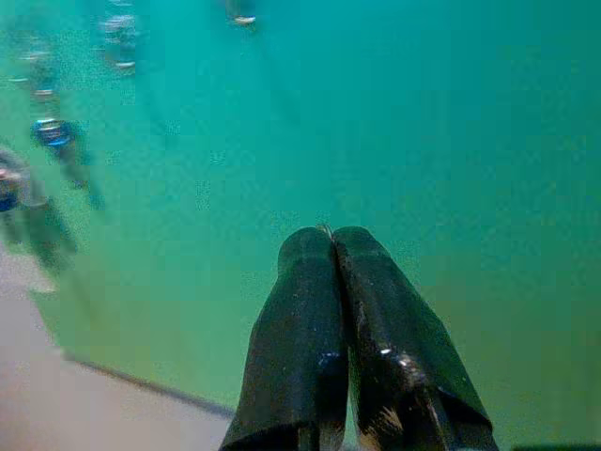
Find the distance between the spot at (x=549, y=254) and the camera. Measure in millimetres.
Approx. 169 mm.

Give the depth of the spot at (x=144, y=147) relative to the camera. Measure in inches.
Approx. 10.0 in.

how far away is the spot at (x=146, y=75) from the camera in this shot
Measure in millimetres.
Approx. 230 mm.

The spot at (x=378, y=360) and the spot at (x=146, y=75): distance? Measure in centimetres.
Approx. 22.9 cm.

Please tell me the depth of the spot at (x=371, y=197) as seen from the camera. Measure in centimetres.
Approx. 19.4 cm.

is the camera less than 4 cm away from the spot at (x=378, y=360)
No.

